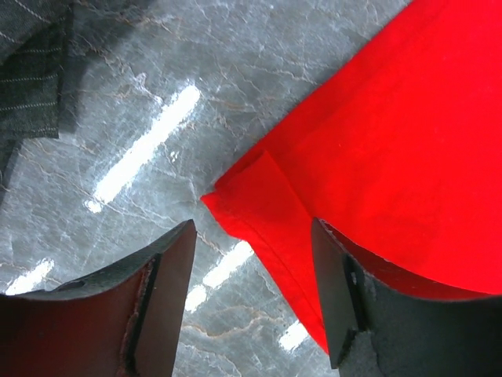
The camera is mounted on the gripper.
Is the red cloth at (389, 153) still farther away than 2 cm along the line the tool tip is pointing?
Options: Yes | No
Yes
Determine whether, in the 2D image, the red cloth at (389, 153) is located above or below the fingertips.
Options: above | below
above
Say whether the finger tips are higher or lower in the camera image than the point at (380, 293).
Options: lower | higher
higher
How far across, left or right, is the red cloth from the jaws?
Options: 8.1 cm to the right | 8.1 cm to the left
8.1 cm to the right
